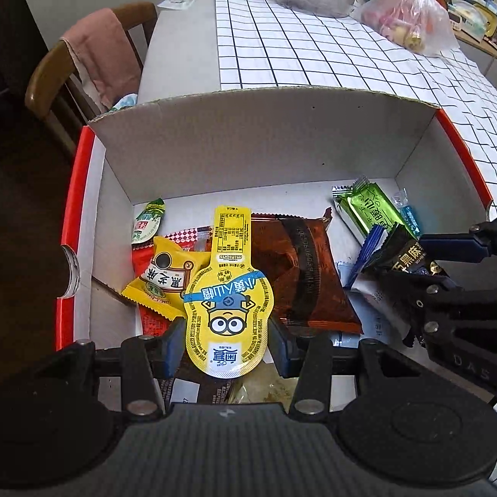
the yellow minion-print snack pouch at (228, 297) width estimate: 49 millimeters.
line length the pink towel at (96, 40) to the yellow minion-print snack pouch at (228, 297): 636 millimeters.
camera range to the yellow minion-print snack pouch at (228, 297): 158 millimeters.
